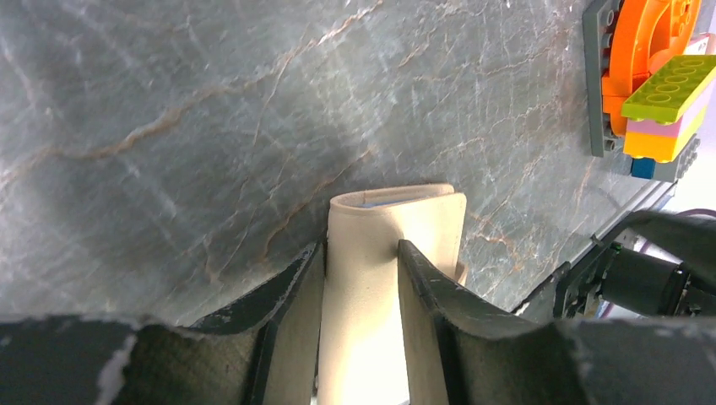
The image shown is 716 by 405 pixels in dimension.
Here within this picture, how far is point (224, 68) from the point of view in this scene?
0.365 ft

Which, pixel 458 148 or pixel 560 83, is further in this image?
pixel 560 83

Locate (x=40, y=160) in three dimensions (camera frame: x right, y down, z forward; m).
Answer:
(-0.081, -0.011, 0.090)

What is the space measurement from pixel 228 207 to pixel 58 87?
0.179ft

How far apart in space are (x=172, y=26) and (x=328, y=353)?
0.134 m

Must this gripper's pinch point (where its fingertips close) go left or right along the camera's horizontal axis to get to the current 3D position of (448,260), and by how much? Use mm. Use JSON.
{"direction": "right", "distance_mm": 43}

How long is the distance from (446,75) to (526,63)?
74 millimetres

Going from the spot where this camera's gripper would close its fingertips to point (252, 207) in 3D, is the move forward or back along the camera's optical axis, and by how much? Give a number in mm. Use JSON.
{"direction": "back", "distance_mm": 20}

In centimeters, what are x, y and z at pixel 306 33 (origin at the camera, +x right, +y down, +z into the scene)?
(-2.0, -5.9, 12.5)

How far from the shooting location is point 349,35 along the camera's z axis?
0.136 metres

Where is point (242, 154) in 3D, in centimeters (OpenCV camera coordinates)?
(-4.0, -1.6, 12.2)

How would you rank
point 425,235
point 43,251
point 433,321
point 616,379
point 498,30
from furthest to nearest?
point 498,30 > point 425,235 > point 43,251 > point 433,321 > point 616,379

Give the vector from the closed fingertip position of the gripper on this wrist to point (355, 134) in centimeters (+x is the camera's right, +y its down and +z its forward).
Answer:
(-0.1, -4.7, 0.1)

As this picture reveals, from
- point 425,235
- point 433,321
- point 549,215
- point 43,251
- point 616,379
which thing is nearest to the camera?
point 616,379

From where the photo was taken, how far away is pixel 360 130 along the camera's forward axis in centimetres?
15.1

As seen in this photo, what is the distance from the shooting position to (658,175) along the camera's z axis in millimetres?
385

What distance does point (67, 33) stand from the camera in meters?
0.087

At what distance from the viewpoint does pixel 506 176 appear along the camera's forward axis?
235 millimetres

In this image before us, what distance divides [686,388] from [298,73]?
4.91 inches

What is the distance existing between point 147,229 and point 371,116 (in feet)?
0.303

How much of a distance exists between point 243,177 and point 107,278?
0.163 ft

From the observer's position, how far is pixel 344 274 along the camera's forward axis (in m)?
0.146

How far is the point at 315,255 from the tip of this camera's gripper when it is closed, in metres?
0.028

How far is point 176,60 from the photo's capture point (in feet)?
0.337

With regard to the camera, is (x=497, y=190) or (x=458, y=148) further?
(x=497, y=190)

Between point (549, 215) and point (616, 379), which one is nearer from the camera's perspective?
point (616, 379)

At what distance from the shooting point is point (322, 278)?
0.465 feet
